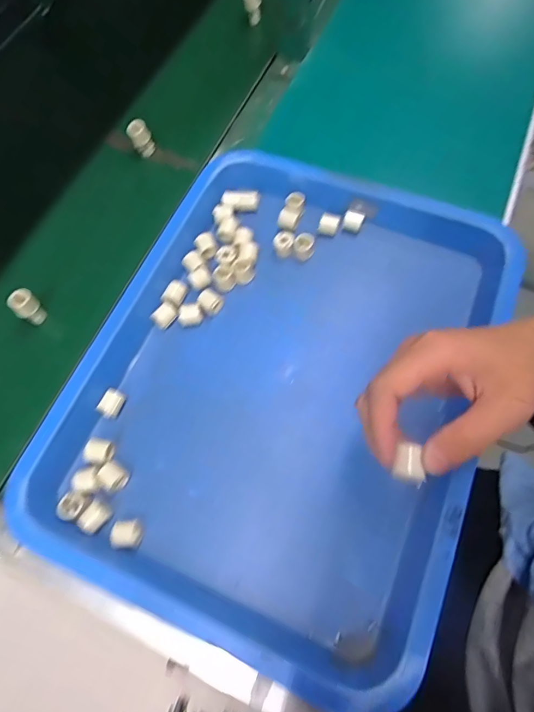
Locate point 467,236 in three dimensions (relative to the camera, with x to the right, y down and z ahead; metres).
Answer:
(0.203, -0.122, 0.429)

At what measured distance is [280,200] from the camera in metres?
0.473

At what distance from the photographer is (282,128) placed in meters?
1.266

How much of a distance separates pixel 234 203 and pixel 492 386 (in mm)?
337

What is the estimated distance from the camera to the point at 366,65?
3.674ft

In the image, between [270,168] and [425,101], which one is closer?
[270,168]

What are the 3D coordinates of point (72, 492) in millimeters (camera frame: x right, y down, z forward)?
(-164, 115, 367)

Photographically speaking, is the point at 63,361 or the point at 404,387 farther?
the point at 63,361

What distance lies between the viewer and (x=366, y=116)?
4.172 feet

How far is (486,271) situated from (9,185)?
28.27 inches

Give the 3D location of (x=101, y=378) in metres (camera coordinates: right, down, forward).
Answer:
(-0.162, 0.021, 0.421)

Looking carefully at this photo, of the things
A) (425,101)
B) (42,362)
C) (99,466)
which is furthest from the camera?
(425,101)

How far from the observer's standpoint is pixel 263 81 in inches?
23.15

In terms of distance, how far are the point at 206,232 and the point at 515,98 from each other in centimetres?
124.7

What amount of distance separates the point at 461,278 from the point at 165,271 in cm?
30.8

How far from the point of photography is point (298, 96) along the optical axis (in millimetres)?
1187

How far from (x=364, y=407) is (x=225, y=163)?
0.326 meters

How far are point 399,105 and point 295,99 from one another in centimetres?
31.8

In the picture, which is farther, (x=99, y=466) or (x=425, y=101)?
(x=425, y=101)

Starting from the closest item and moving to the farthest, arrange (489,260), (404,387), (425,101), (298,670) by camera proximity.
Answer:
(404,387) < (298,670) < (489,260) < (425,101)

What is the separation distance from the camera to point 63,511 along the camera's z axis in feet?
1.178

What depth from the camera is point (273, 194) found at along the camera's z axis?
0.475 meters

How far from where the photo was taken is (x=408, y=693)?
29.0 centimetres
